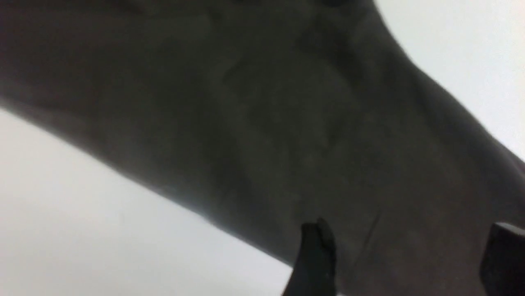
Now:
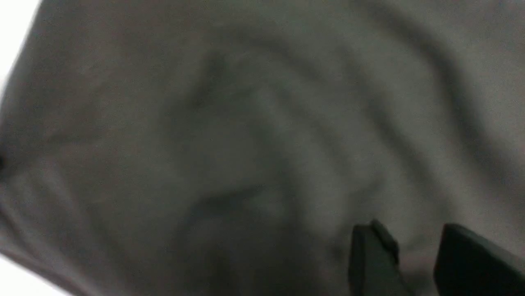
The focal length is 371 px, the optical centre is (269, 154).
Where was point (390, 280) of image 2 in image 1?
on the gripper
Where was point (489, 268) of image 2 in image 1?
on the gripper
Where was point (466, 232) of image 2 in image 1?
on the gripper
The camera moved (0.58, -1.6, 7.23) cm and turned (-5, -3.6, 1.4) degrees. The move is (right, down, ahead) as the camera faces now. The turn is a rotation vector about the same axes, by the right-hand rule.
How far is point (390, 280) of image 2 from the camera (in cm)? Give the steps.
In image 1: it moves with the camera, so can't triangulate
Depth ≈ 8.1 cm
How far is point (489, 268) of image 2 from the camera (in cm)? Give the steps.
In image 1: it moves with the camera, so can't triangulate
Depth ≈ 8.6 cm
